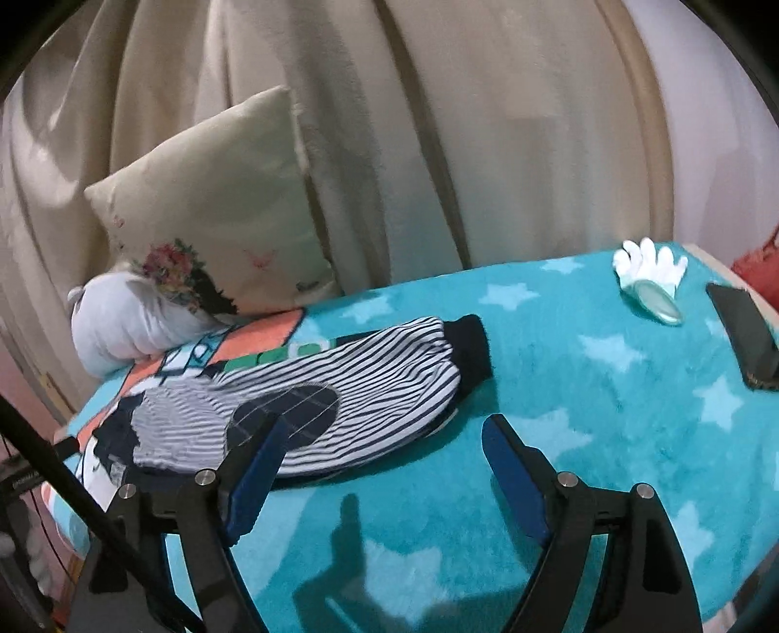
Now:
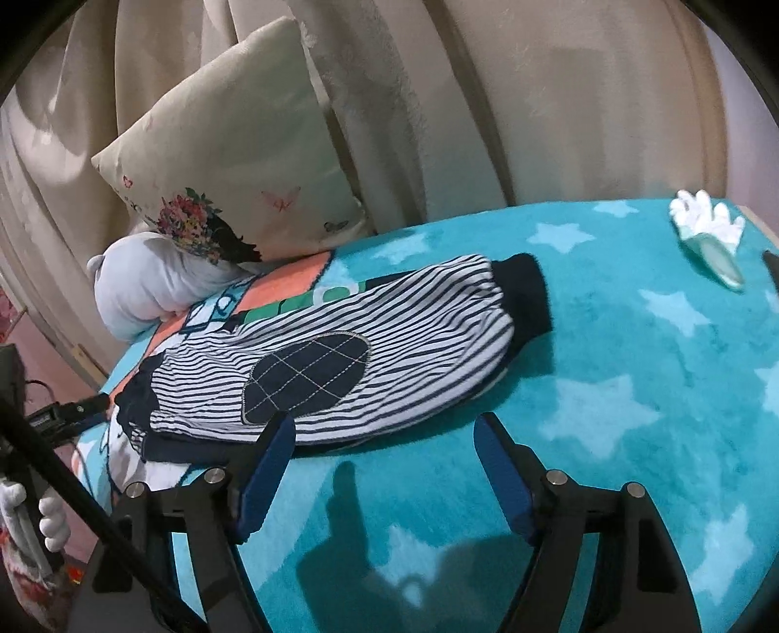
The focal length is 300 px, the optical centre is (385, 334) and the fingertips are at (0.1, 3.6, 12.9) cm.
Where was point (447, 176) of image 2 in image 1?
[409, 242]
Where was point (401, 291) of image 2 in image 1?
[367, 348]
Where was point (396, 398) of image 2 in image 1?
[364, 435]
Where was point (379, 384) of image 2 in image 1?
[349, 426]
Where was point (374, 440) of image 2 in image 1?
[346, 472]
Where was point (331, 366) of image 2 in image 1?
[306, 412]
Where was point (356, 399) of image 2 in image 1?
[330, 438]
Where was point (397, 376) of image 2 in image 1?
[365, 419]
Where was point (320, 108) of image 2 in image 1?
[301, 175]
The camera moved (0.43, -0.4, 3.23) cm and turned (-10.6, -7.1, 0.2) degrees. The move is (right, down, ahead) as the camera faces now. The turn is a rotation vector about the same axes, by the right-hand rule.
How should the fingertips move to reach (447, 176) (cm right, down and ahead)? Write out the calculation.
Match in image 1: (409, 242)
Lens distortion: too large to triangulate
Estimated depth ≈ 28.3 cm
Right of the camera ≈ 6.6 cm
Down from the camera ≈ -16.9 cm
Offset = (right, down, depth) − fingertips = (6.6, -16.9, 28.3) − (0.1, 3.6, 12.9) = (6.5, -20.5, 15.4) cm
Between the fingers? no
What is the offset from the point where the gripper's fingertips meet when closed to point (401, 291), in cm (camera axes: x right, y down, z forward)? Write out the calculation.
Match in image 1: (367, 348)
Lens distortion: small
With the camera's turn undone = (367, 348) rotated by (10.6, 7.1, -0.2) degrees = (404, 292)
Parallax in x = 404 − 401 = 3 px, too small to triangulate
Estimated depth ≈ 20.2 cm
Right of the camera = (x − centre x) × depth / focal length = (401 − 385) × 20.2 / 300 = 1.1 cm
Down from the camera = (y − centre y) × depth / focal length = (291 − 334) × 20.2 / 300 = -2.9 cm
Offset = (right, down, depth) − fingertips = (1.1, -2.9, 20.2) − (0.1, 3.6, 12.9) = (1.0, -6.5, 7.3) cm
Between the fingers? no
